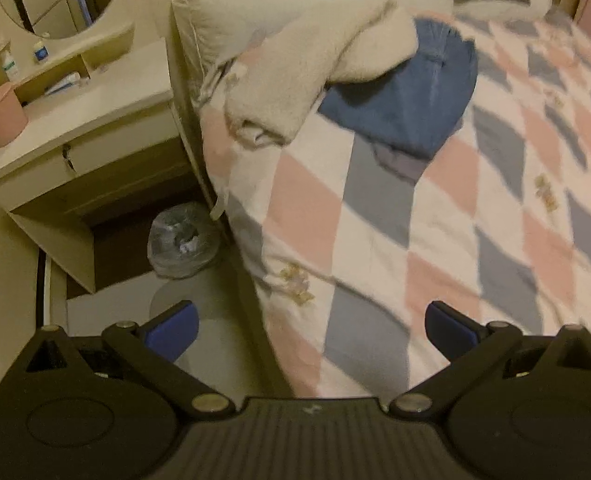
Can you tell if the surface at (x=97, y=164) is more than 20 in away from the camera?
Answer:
yep
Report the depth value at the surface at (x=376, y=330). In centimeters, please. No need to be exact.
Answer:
about 46 cm
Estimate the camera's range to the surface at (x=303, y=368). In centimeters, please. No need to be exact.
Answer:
about 45 cm
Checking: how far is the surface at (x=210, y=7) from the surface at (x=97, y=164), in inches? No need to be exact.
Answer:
about 19 in
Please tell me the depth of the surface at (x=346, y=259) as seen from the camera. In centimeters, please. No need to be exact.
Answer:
about 52 cm
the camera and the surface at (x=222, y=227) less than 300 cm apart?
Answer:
yep
